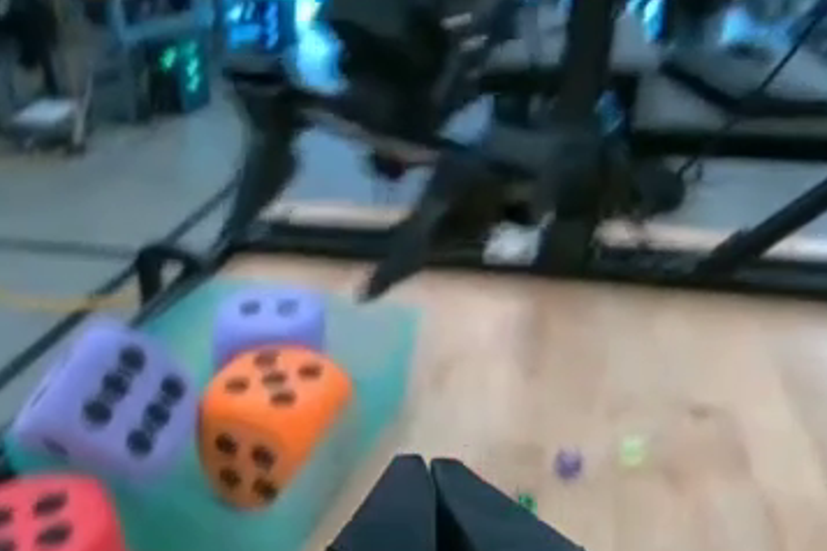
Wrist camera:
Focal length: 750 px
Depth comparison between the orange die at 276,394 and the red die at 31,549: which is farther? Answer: The orange die
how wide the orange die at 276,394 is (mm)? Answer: Approx. 102 millimetres
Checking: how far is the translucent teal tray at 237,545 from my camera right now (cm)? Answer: Approx. 40.2 centimetres
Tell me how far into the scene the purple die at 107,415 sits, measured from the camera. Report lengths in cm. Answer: Approx. 41.0 centimetres
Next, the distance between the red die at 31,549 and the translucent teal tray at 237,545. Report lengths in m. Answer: Approx. 0.113 metres
